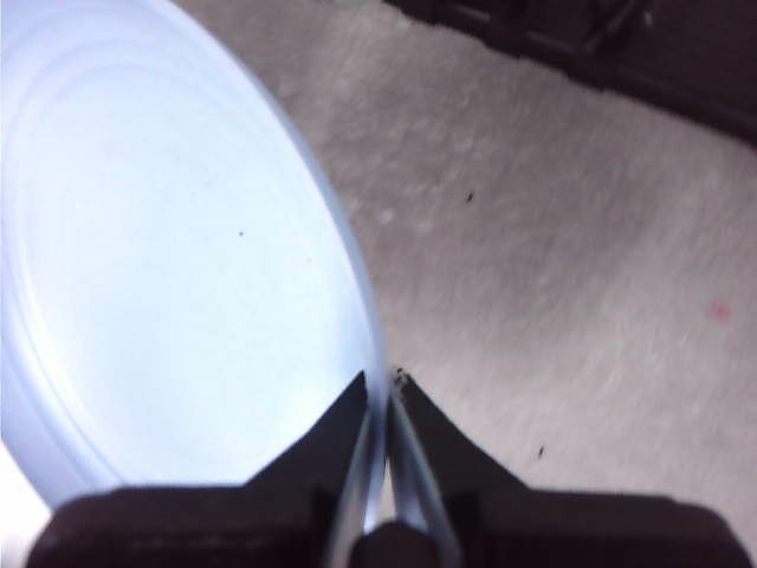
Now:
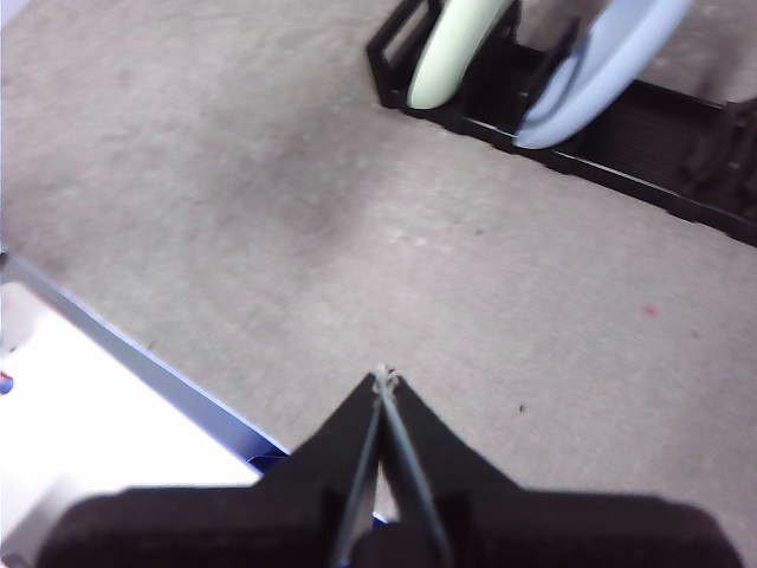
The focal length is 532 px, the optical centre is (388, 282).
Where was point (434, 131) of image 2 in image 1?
[389, 20]
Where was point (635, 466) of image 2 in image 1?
hidden
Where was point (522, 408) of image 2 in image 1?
[542, 448]
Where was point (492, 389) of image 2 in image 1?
[498, 429]
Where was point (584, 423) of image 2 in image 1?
[619, 470]
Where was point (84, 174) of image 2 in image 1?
out of view
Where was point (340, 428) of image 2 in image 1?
on the gripper
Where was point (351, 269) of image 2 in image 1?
hidden
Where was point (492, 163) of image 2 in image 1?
[484, 76]
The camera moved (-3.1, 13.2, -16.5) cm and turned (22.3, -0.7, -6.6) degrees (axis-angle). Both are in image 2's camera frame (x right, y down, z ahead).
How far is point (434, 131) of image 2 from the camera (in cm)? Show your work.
Match in image 1: (389, 20)
Lens distortion: small
Corrected for the turn = (389, 20) rotated by (-22.3, 0.7, 6.6) degrees = (411, 247)
Shift in y = 247 - 131 = 116 px
Pixels from centre = 247 - 282 = -35 px
Depth = (focal length * move down - pixels from centre * move ahead) / shift = (532 * 13.2 - (-35) * (-16.5)) / 116 = (7022.4 - 577.5) / 116 = 6444.9 / 116 = 55.6 cm
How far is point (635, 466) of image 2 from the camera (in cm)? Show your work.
Match in image 1: hidden, so can't triangulate
Depth by eye ≈ 39.7 cm
